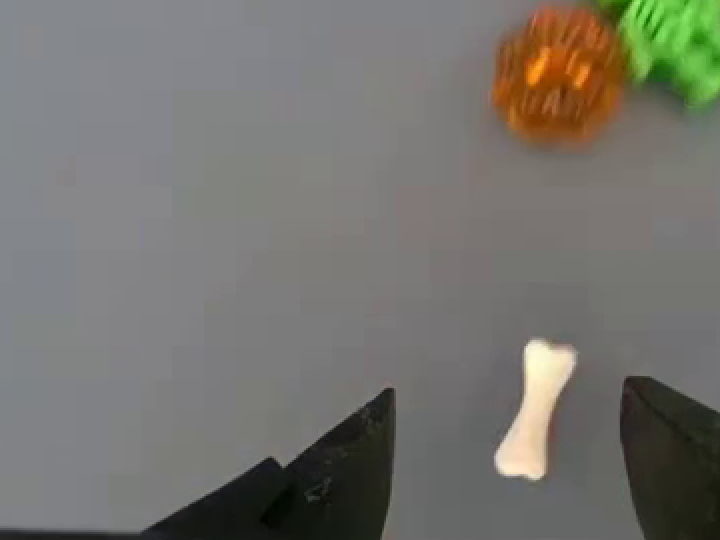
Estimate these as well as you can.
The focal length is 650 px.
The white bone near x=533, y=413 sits 0.12 meters from the camera.
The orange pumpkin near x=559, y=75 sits 0.12 meters from the camera.
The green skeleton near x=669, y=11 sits 0.11 meters from the camera.
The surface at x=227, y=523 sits 0.06 meters from the camera.
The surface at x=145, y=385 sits 0.14 meters from the camera.
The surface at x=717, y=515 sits 0.07 meters from the camera.
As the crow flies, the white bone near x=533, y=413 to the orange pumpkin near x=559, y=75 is 0.06 meters.
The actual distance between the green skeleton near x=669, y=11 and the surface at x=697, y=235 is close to 0.04 meters.
